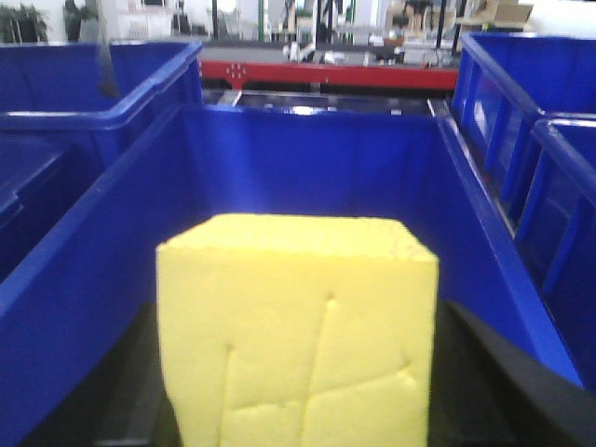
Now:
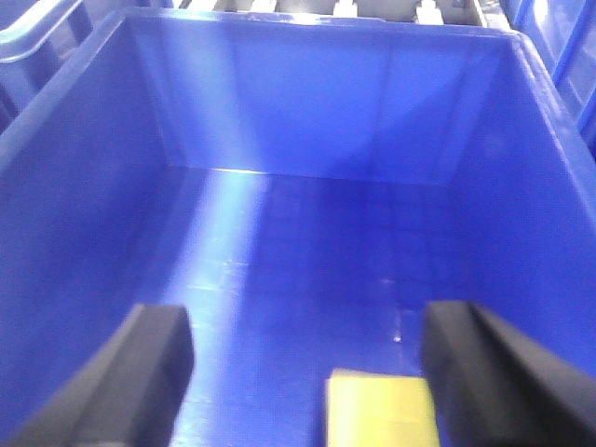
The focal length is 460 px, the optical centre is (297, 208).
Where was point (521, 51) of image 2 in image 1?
[442, 128]
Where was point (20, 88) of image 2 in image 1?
[111, 152]
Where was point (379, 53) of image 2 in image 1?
[351, 132]
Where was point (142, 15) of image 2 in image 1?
[190, 108]
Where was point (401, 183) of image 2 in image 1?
hidden
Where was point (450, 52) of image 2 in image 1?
[398, 131]
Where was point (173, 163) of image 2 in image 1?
[202, 215]
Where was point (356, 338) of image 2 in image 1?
hidden
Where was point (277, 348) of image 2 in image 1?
hidden
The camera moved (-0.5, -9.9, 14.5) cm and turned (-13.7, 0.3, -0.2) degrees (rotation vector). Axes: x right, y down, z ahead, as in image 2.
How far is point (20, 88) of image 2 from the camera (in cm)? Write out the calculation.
Same point in image 1: (111, 152)
Lens distortion: small
With the camera's turn undone = (111, 152) rotated by (13.7, -0.3, 0.2) degrees = (97, 34)
Parallax in x = 97 − 20 = 77 px
Pixels from centre = 97 − 297 = -200 px
Depth = (focal length × move right − pixels from centre × move ahead) / parallax = (460 × (-0.5) − (-200) × 14.5) / 77 = (-230 − (-2900)) / 77 = 2670 / 77 = 34.7 cm
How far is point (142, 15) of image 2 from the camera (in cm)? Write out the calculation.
Same point in image 1: (190, 108)
Lens distortion: small
With the camera's turn undone = (190, 108) rotated by (13.7, -0.3, 0.2) degrees = (179, -17)
Parallax in x = 179 − 142 = 37 px
Pixels from centre = 179 − 297 = -118 px
Depth = (focal length × move right − pixels from centre × move ahead) / parallax = (460 × (-0.5) − (-118) × 14.5) / 37 = (-230 − (-1711)) / 37 = 1481 / 37 = 40.0 cm
